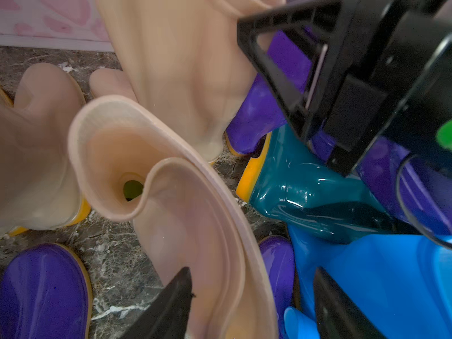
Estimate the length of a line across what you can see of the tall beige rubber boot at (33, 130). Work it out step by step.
Physical size ≈ 23.5 cm
Opposite edges: (30, 66), (38, 229)
Size in pixels = sqrt((38 - 30)^2 + (229 - 66)^2) = 163 px
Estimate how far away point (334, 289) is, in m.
0.07
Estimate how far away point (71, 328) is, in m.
0.23
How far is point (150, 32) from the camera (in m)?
0.14
